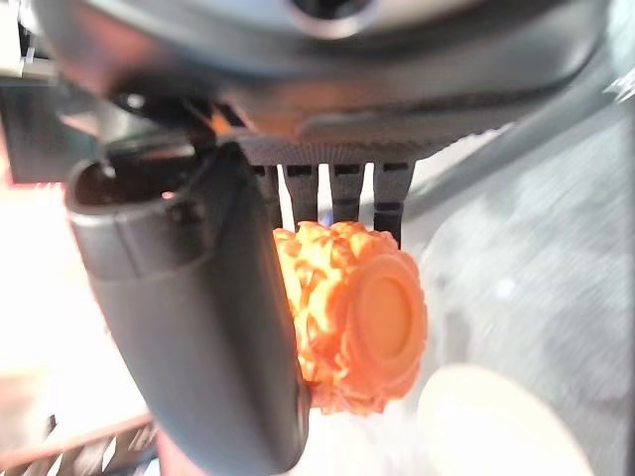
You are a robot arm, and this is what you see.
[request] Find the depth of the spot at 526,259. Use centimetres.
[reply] 27.2 centimetres
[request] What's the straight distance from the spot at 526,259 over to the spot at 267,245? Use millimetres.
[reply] 290 millimetres
